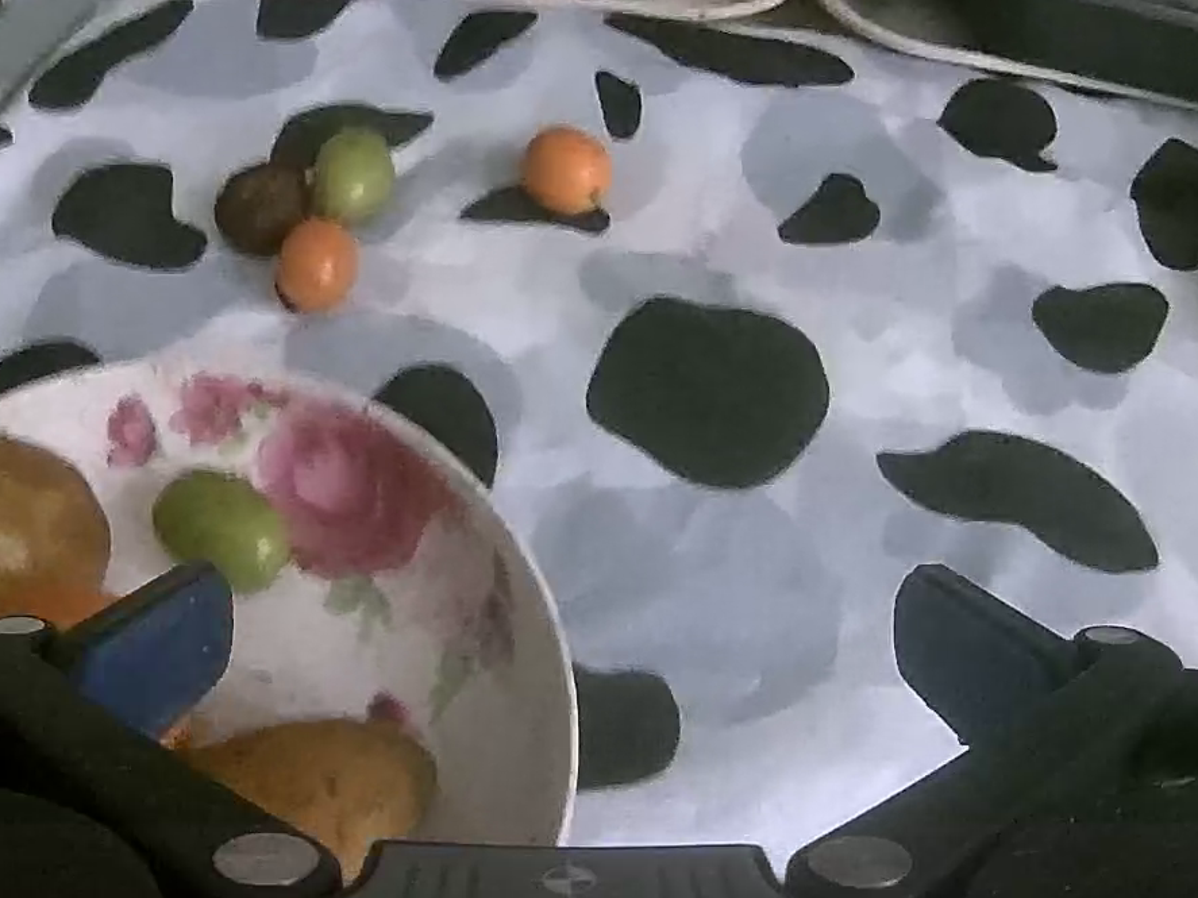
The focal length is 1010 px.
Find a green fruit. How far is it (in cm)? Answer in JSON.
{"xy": [208, 517], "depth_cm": 22.8}
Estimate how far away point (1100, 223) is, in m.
0.345
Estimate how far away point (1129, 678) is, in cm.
7.7
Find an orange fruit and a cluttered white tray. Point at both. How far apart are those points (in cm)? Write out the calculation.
Orange fruit: at (320, 261), depth ≈ 31.3 cm
Cluttered white tray: at (883, 11), depth ≈ 45.1 cm
Offset across the image ≈ 26.3 cm
Depth offset = 45.1 - 31.3 = 13.8 cm
Distance = sqrt(offset across the image^2 + depth offset^2) = sqrt(26.3^2 + 13.8^2) = 29.7 cm
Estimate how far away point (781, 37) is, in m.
0.438
